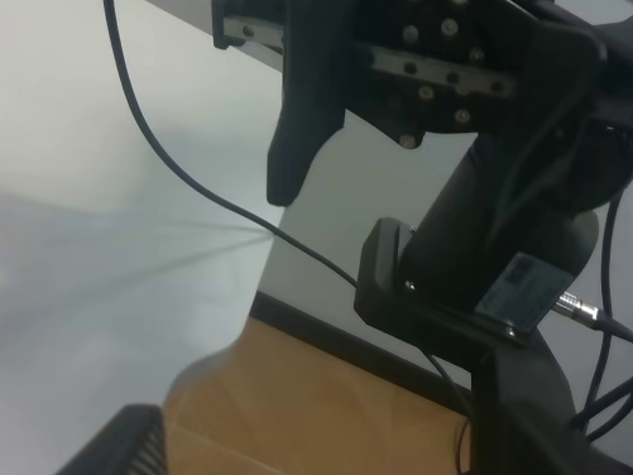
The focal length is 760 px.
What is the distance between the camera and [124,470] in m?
0.104

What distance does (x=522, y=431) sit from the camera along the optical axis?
108 mm

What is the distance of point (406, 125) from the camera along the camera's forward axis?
479 mm

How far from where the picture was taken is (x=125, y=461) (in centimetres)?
10.5

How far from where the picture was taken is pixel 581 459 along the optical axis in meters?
0.098
